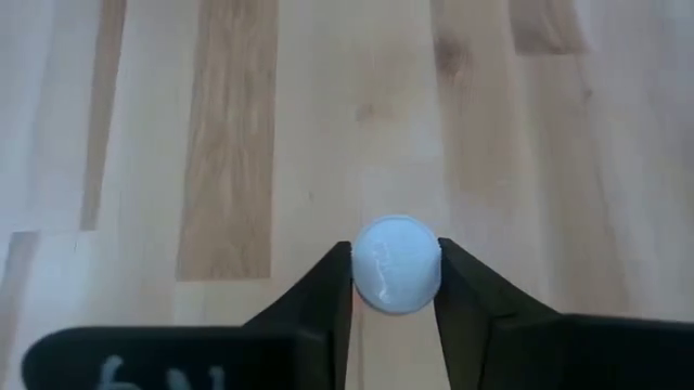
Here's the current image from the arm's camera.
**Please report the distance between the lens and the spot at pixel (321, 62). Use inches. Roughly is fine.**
8

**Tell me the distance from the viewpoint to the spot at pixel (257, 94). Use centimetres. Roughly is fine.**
19

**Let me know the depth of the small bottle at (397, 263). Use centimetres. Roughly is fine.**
9

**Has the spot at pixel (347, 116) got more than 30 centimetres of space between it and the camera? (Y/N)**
N

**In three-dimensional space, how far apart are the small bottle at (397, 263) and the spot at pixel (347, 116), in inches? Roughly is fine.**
4

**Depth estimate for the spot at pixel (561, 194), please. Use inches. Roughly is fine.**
7

